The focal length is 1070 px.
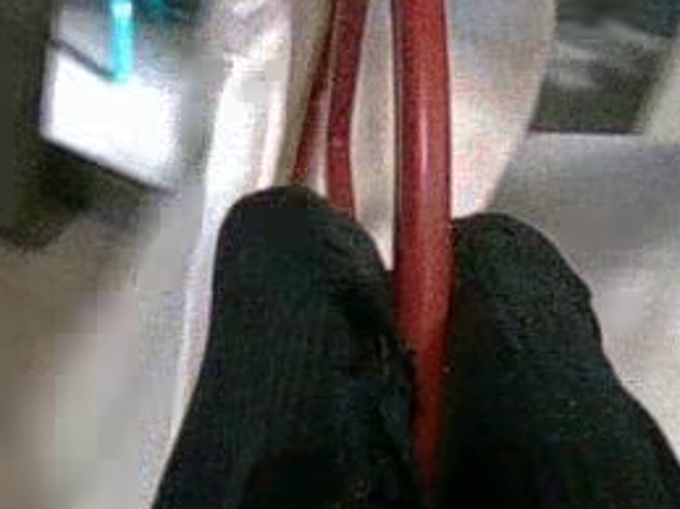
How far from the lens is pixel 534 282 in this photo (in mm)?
80

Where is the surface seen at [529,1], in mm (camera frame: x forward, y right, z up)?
(149, 27, 36)

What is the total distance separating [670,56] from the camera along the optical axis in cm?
65.9

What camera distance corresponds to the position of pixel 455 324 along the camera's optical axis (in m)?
0.079

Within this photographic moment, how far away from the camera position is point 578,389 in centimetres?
7.1

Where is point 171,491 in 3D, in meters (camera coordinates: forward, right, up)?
(0.069, -0.011, -0.015)

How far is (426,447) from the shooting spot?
75mm

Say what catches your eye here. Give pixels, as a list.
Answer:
- red hanger [421,38]

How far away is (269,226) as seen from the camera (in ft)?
0.270

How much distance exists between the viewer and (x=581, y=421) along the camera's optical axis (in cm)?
6.9

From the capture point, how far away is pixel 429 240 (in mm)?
83
